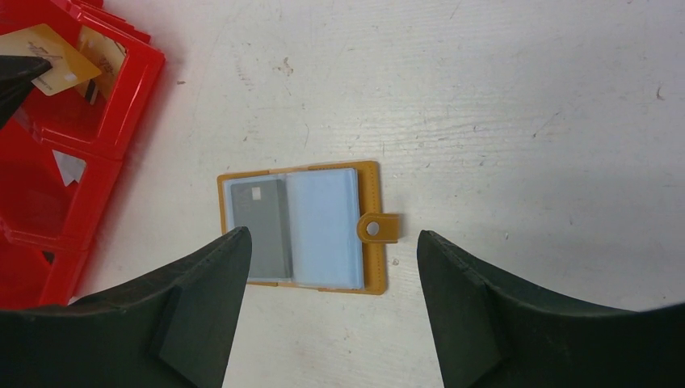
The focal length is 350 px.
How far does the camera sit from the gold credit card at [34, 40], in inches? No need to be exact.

14 inches

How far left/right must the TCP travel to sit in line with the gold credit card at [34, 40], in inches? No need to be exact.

left: 12 inches

